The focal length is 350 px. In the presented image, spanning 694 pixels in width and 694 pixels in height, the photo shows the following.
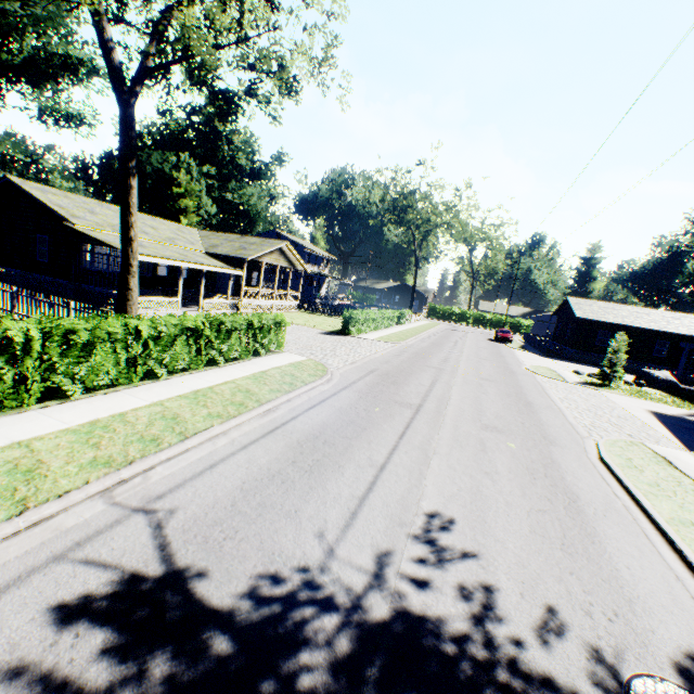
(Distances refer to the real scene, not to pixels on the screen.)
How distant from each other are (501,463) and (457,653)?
5481 mm

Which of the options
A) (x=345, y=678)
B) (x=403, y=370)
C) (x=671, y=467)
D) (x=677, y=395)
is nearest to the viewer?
(x=345, y=678)

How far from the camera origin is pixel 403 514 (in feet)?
19.2

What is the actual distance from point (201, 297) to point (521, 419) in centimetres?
2209

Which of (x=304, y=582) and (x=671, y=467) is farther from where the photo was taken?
(x=671, y=467)

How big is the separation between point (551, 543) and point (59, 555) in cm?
699

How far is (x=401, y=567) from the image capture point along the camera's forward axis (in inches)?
185

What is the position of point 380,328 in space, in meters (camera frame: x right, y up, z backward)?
(3.16, 1.81, -33.16)

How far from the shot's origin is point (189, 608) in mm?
3654

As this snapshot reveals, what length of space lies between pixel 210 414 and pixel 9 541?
4230 mm

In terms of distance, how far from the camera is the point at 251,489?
19.1ft

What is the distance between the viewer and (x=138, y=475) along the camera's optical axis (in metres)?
5.72

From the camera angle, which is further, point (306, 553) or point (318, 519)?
point (318, 519)

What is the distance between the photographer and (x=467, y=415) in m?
11.7

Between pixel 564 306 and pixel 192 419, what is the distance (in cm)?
4787

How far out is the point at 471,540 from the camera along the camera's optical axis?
548cm

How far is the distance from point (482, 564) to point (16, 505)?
634 centimetres

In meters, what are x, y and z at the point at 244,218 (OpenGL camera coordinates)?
(-19.99, 25.07, -67.69)

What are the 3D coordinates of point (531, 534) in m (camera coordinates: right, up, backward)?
(3.15, -3.18, -5.91)

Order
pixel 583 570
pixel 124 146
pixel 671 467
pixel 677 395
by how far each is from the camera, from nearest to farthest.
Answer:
pixel 583 570 → pixel 671 467 → pixel 124 146 → pixel 677 395

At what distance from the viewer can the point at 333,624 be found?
3752 mm

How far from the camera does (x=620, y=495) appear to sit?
792 centimetres

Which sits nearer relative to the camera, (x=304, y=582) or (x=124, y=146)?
(x=304, y=582)
